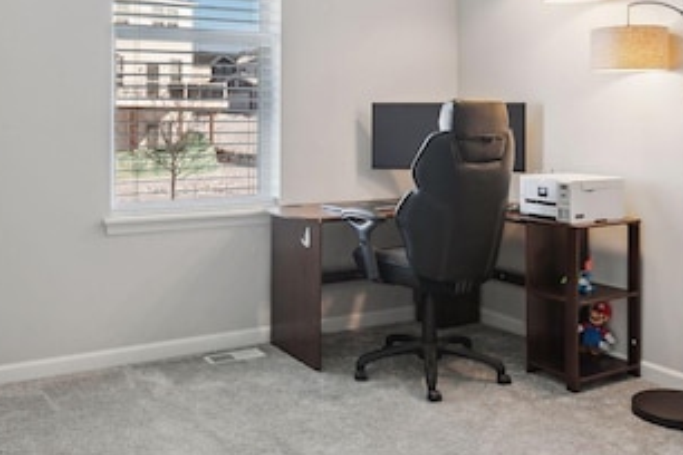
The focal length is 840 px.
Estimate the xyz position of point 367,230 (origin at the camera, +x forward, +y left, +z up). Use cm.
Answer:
(356, -11, -1)

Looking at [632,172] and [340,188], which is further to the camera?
[340,188]

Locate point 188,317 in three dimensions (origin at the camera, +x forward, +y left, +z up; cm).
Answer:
(392, 71, -41)

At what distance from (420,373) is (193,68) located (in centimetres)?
172

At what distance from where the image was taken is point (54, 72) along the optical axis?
3.46 m

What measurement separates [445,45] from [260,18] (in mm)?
1095

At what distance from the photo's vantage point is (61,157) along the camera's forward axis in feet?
11.6

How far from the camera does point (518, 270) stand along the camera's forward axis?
4.34 meters

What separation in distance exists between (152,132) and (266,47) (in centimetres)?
71

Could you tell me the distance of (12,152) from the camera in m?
3.42

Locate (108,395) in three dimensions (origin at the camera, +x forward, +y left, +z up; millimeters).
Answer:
(3370, 919, -653)

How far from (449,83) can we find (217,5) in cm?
139

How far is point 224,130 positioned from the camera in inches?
157

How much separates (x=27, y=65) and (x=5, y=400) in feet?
4.38

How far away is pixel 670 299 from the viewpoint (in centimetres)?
352

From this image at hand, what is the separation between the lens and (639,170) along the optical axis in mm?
3597

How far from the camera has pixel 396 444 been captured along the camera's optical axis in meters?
2.92

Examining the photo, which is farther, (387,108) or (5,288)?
(387,108)

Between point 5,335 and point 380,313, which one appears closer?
point 5,335

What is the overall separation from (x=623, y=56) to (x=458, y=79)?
1421 millimetres

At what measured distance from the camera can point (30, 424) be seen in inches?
120
